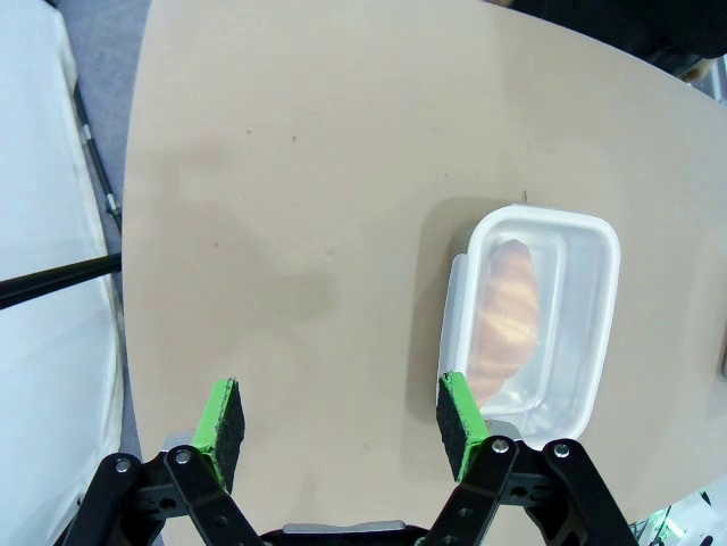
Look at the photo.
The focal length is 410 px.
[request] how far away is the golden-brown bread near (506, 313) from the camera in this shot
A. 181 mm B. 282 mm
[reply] B.
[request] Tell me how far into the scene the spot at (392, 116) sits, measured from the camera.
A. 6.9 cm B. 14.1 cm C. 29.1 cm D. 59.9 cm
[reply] C.
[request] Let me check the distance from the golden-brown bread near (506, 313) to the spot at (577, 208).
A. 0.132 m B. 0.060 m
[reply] A.
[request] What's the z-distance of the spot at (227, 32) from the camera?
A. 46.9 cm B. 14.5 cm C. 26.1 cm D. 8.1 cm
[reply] C.
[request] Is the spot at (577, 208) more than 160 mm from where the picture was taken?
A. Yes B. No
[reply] A.
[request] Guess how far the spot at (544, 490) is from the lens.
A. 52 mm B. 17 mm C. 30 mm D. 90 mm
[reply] D.
